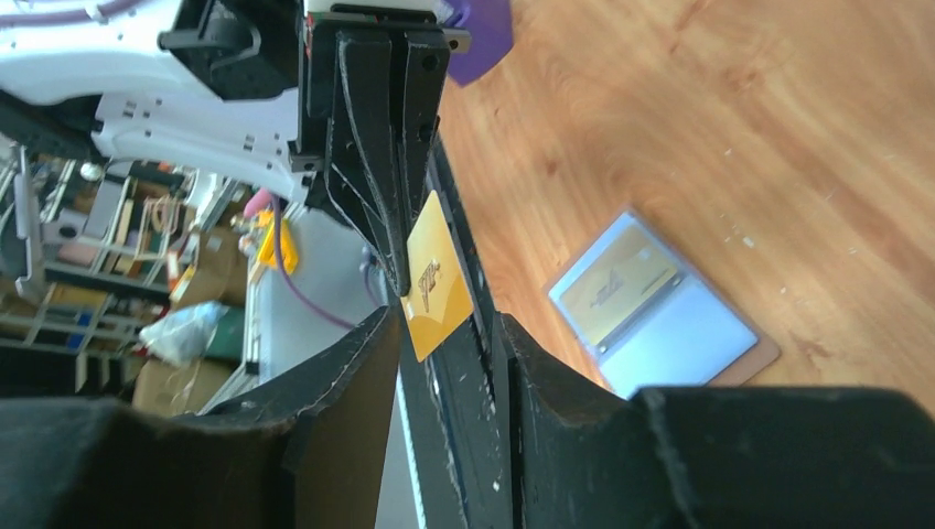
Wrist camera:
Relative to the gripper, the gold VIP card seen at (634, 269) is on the right.
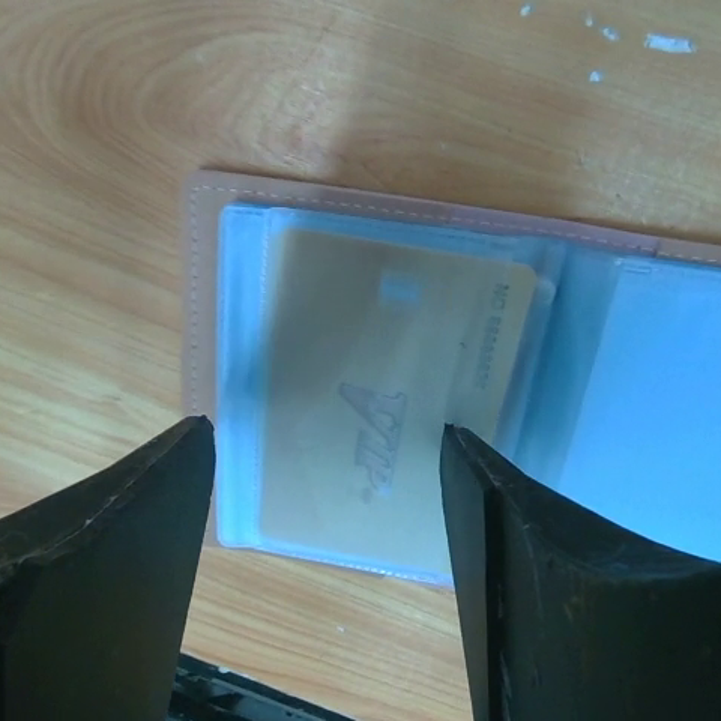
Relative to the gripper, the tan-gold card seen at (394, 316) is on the right.
